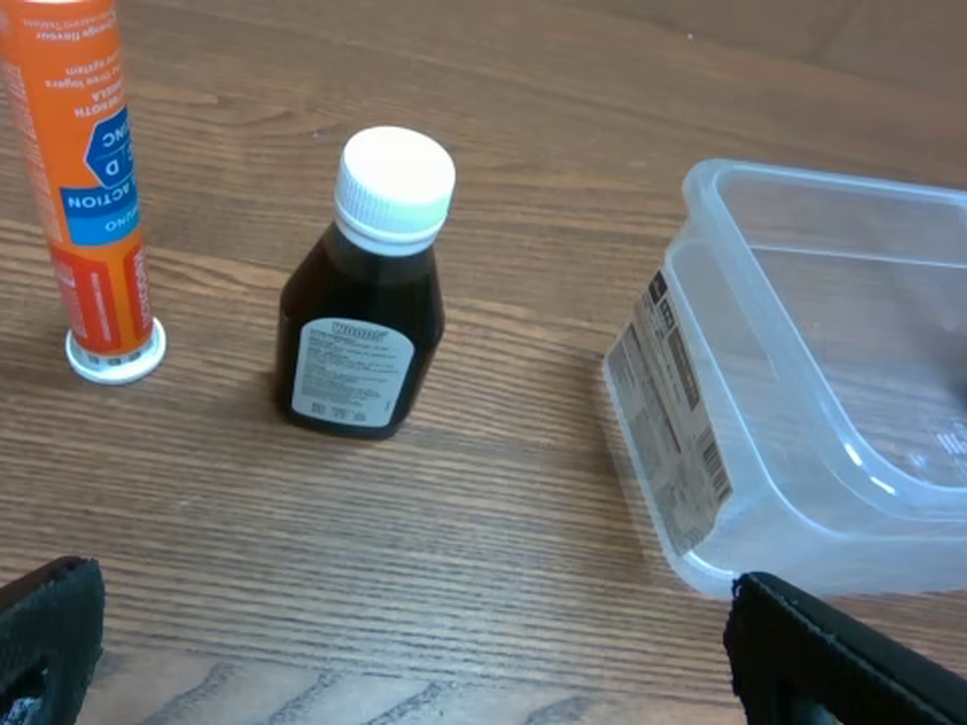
Prompt: Suppose the image is cut in two down the middle and only the left piece is saved. Is the orange tube in the saved piece? Format: JSON
Response: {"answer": "yes"}

Prompt: Placing a thin print of this photo face up on a lightbox and looking down, which side would the orange tube appear on: right or left? Format: JSON
Response: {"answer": "left"}

Prompt: If you rotated this photo by 180 degrees, would the white cap seen at x=395, y=184 be the lower of the two, compared with the orange tube? Format: JSON
Response: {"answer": "no"}

Prompt: A horizontal line sweeps up the photo from the bottom edge. Which of the white cap seen at x=395, y=184 or the orange tube does it touch first? Format: JSON
Response: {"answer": "the white cap"}

